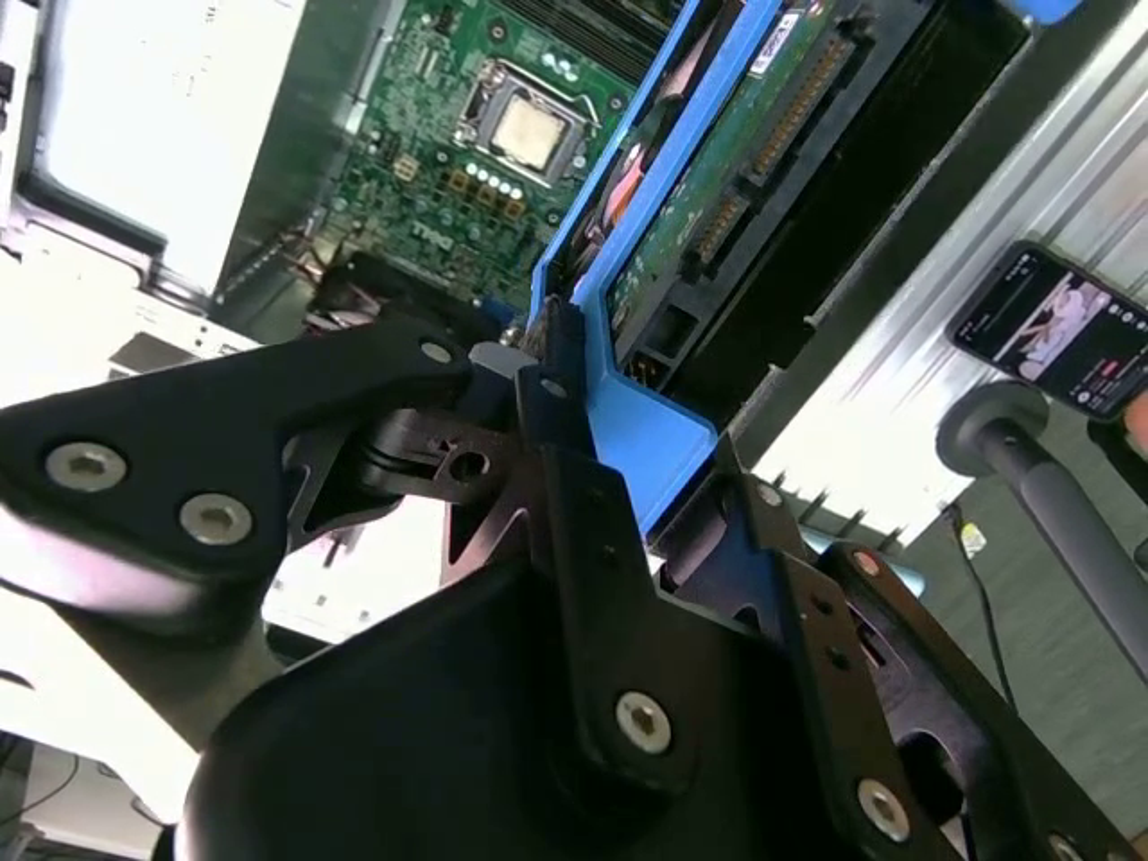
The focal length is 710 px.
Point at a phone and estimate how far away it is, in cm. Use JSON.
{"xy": [1043, 318], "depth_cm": 47.8}
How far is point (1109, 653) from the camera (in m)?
1.898
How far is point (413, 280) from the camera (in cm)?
39.9
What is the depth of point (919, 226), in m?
0.285
